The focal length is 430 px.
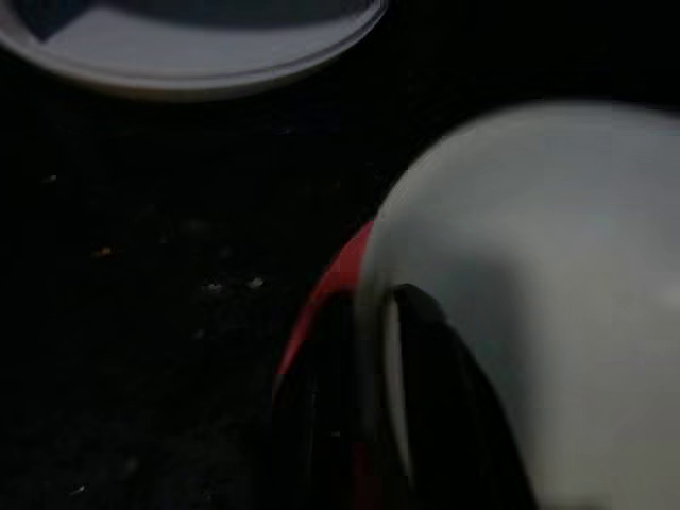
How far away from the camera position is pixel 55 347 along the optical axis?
0.14 m

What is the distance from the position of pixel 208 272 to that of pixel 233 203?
0.04m

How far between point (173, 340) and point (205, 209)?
0.188ft

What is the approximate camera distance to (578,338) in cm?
12.9

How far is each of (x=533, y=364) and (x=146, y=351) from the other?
0.399 feet

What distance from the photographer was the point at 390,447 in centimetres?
8.5

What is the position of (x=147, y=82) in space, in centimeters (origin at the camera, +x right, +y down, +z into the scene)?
(-9.4, -8.2, 20.9)

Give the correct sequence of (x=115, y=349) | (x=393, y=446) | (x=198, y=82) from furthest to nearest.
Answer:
(x=198, y=82), (x=115, y=349), (x=393, y=446)

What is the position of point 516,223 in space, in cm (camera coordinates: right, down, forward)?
(5.6, -0.9, 13.9)

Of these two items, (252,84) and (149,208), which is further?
(252,84)

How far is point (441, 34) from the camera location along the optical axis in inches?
10.57

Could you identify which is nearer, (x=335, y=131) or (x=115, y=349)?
(x=115, y=349)

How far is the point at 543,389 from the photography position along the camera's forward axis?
0.393 feet

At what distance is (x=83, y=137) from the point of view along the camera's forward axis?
7.80 inches

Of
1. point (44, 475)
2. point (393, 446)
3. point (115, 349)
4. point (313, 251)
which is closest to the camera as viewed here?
point (393, 446)

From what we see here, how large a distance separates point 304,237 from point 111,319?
75mm

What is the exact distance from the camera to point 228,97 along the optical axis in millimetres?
222

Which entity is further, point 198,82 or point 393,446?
point 198,82

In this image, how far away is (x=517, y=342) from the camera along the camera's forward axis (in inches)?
4.93

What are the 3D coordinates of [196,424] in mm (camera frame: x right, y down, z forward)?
(-45, 53, 132)

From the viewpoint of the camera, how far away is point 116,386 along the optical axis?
0.14 metres

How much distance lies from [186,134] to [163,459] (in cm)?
14.2
